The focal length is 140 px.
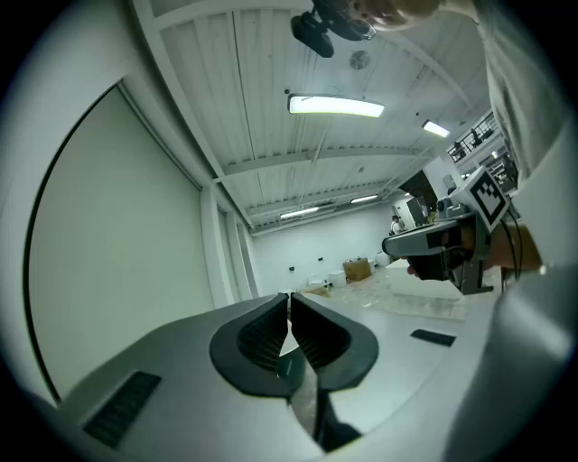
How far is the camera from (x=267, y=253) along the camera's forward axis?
4768mm

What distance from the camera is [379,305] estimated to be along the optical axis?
2110 millimetres

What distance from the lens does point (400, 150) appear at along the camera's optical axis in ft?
8.059

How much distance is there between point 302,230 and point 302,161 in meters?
3.205

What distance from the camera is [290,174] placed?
104.12 inches

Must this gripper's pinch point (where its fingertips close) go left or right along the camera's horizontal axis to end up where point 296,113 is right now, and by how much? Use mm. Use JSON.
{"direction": "right", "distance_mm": 73}

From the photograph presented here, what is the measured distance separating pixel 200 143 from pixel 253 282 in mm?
3062

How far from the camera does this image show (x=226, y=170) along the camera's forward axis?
1.860 meters

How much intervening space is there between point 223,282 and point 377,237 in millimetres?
5955

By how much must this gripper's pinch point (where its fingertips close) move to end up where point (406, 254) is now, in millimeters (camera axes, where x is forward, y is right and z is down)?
(32, 145, -23)

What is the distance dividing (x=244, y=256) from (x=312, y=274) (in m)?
2.633

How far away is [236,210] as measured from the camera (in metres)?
3.008

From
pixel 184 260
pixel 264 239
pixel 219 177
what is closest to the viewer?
pixel 184 260

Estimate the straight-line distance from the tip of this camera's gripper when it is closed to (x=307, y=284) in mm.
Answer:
4982

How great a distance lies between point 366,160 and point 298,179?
5.556 ft

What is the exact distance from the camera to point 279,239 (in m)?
4.910

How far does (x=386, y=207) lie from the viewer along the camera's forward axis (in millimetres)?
5584

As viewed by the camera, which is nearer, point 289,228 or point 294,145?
point 294,145

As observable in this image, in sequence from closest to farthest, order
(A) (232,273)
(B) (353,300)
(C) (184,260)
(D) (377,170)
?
(C) (184,260) < (A) (232,273) < (B) (353,300) < (D) (377,170)

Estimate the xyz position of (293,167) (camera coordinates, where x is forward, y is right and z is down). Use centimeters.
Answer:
(245.7, 10.7, -121.2)

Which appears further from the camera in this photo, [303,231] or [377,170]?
[303,231]

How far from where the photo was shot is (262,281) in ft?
14.835

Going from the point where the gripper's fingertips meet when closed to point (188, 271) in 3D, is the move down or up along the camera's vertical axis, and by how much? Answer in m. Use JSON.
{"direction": "down", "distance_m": 0.326}

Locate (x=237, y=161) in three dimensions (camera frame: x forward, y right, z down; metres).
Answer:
(1.889, -0.789, -1.074)

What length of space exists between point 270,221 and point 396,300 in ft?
13.959

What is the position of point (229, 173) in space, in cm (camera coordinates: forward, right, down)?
(185.7, -87.4, -85.4)

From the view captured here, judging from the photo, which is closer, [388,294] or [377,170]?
[388,294]
